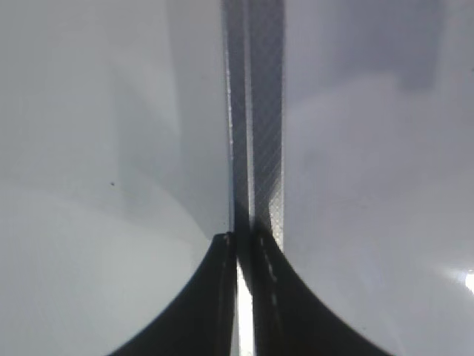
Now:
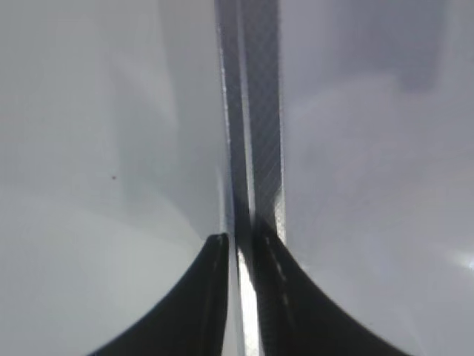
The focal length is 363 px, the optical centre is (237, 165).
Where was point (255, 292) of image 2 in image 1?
[251, 294]
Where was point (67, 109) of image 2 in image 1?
[70, 112]
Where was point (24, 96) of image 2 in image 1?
[29, 98]
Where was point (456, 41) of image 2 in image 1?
[451, 53]
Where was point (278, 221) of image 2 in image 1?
[277, 223]
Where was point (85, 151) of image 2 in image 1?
[87, 154]
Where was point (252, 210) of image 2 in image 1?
[251, 212]
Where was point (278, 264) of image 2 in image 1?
on the gripper
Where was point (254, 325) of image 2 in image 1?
[250, 330]
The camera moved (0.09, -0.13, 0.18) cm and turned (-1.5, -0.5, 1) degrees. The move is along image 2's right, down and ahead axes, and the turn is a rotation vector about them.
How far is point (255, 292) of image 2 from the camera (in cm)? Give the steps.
Same point in image 1: (251, 294)
Lens distortion: small
With the camera's turn undone = (251, 294) rotated by (1.5, 0.5, -1) degrees = (256, 283)
Parallax in y = 283 - 292 = -9 px, too small to triangulate
Depth ≈ 12.3 cm
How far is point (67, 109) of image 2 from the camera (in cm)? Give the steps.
Same point in image 1: (70, 112)
Lens distortion: small
With the camera's turn undone = (70, 112) rotated by (1.5, 0.5, -1) degrees = (72, 105)
Parallax in x = 72 - 67 = 5 px, too small to triangulate
Depth ≈ 9.9 cm
